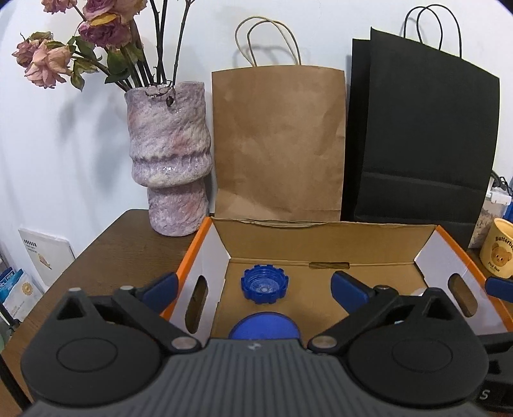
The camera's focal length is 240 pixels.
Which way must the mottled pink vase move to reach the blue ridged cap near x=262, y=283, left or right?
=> Right.
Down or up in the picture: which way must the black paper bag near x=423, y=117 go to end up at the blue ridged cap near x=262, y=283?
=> Down.
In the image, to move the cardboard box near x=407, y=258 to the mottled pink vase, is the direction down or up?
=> Up.
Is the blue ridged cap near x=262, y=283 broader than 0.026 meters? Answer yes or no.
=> Yes.
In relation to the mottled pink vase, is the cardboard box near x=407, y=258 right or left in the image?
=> Right.
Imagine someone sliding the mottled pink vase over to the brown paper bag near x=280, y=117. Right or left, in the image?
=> Right.
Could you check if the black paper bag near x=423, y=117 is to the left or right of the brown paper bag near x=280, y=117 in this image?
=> Right.
